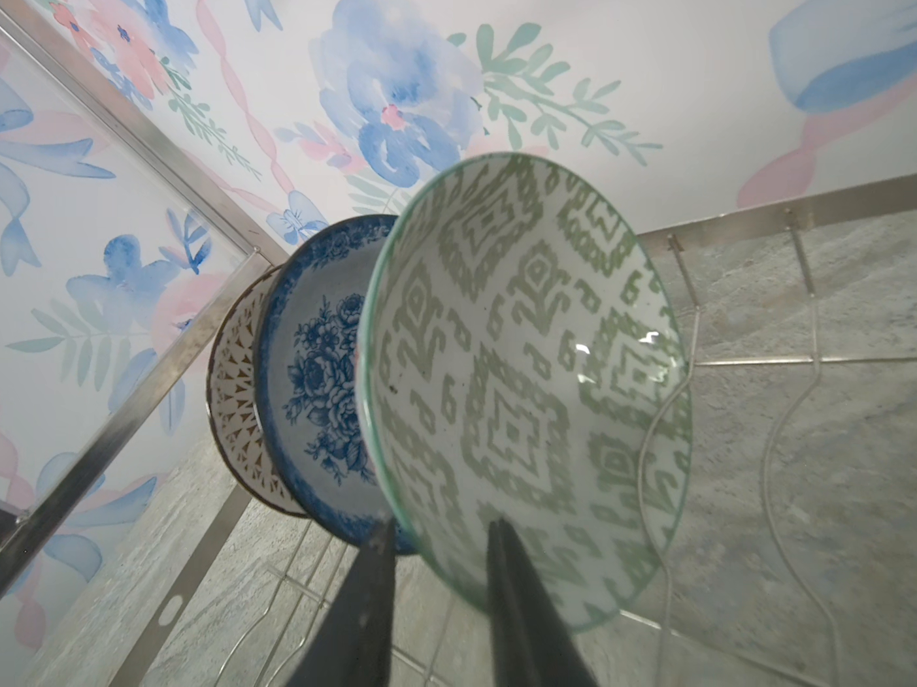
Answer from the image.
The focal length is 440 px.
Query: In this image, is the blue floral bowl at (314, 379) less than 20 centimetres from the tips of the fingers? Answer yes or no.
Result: Yes
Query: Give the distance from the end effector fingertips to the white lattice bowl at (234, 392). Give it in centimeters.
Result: 12.5 centimetres
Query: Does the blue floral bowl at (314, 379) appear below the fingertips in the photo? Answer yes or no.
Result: No
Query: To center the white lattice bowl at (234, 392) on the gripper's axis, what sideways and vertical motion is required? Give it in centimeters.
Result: Left by 8.9 centimetres, then down by 2.7 centimetres
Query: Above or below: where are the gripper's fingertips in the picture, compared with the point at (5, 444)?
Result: Below
